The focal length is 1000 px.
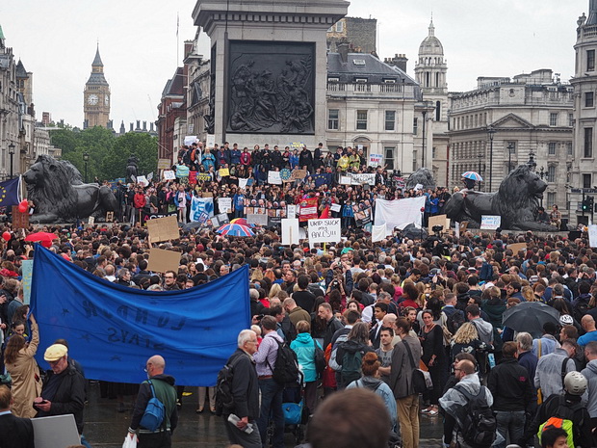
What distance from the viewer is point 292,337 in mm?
12430

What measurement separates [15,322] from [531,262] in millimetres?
11149

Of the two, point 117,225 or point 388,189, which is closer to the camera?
point 117,225

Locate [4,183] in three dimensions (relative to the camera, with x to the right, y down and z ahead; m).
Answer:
(-8.42, -1.16, 28.72)

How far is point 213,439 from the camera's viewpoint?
11875 mm

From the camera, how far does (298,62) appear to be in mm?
40000

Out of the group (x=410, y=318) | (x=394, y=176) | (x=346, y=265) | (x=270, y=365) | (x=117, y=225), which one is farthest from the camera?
(x=394, y=176)

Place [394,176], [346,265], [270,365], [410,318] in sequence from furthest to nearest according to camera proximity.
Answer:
1. [394,176]
2. [346,265]
3. [410,318]
4. [270,365]

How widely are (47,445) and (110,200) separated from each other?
27.5 meters

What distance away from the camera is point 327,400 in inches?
158

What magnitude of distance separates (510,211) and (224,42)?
42.7 ft

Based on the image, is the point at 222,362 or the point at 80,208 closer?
the point at 222,362

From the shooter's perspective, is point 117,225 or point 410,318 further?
point 117,225

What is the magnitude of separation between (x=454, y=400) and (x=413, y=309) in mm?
3259

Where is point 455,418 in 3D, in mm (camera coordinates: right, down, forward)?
(1530, 1890, 9750)

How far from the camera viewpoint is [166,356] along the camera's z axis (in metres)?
10.9

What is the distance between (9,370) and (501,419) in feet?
17.0

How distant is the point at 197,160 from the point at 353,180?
19.7 feet

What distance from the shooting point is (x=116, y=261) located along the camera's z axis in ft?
56.9

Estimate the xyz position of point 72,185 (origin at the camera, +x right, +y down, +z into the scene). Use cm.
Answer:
(-792, -135, 3519)

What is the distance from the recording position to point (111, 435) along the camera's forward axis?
11898 mm

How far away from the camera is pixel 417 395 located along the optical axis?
440 inches

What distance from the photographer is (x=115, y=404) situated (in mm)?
13594
